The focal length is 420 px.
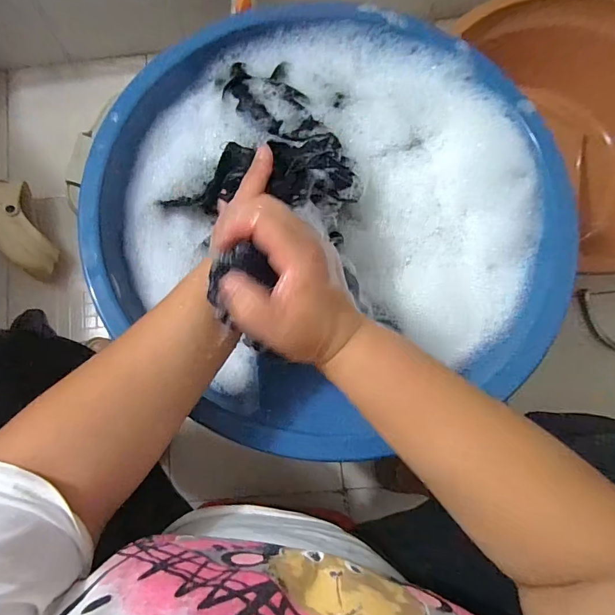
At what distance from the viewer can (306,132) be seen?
48.8 cm

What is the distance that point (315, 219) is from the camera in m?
0.379

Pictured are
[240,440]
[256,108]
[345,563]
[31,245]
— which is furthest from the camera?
[31,245]

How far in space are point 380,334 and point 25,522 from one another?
23.9 centimetres

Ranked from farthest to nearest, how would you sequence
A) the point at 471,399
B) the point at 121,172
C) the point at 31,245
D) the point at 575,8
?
the point at 575,8 → the point at 31,245 → the point at 121,172 → the point at 471,399

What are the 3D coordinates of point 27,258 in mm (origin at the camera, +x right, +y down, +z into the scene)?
(-474, -83, 648)

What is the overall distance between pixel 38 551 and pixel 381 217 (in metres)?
0.436

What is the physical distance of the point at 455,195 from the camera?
505 mm

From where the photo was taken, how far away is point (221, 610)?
175 mm

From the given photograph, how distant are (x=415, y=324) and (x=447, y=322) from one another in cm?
3.3

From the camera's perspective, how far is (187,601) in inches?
7.01

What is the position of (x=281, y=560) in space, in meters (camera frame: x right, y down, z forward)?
(-0.016, 0.133, 0.216)

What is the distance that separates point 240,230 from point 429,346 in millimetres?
279

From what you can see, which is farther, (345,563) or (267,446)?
(267,446)

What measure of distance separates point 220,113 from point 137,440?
38.3 cm

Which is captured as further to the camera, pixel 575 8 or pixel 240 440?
pixel 575 8

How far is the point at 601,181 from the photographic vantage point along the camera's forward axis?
0.924m

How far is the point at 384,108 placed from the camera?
0.508m

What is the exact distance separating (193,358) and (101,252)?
0.186 m

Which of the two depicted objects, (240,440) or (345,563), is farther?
(240,440)

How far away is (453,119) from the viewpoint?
503 mm

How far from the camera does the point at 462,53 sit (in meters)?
0.520

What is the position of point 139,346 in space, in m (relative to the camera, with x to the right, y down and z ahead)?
(-0.115, 0.027, 0.269)
